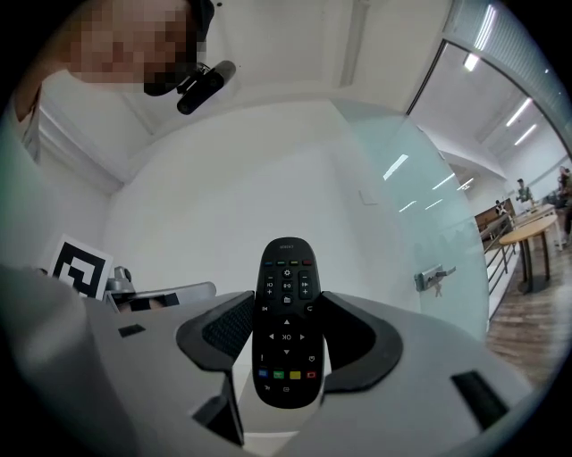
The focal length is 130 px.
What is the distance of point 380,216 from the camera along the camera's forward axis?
595 millimetres

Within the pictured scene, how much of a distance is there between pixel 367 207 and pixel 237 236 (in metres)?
0.645

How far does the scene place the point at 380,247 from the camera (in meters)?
0.550

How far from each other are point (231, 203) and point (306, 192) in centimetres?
37.5

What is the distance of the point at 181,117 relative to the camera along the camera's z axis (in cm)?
105.8

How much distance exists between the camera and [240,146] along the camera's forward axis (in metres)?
0.775

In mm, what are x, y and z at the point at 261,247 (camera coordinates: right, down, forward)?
(-110, 93, 575)

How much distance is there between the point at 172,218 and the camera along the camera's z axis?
0.644 meters

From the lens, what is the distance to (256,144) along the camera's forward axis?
0.775 meters

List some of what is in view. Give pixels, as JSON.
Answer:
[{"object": "black remote control", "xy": [288, 327]}]

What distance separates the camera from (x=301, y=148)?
744 mm

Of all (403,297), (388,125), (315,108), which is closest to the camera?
(403,297)

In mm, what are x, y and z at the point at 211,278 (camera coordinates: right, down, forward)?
(-338, 233, 539)

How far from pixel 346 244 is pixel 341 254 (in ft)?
0.173

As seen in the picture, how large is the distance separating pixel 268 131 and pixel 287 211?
62.3cm

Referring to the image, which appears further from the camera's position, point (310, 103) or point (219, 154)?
point (310, 103)

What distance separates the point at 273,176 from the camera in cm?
68.7
